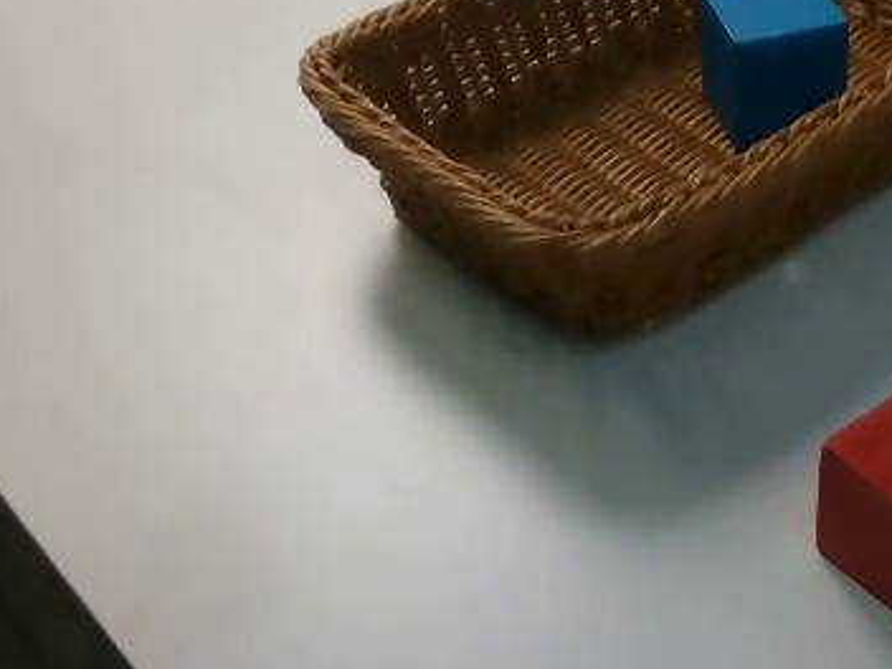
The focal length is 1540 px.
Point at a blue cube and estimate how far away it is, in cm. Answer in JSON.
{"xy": [771, 29], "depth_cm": 62.8}
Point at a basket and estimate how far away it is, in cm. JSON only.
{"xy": [523, 105], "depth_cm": 69.2}
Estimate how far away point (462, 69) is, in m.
0.67
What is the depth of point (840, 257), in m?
0.63
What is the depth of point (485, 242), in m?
0.56
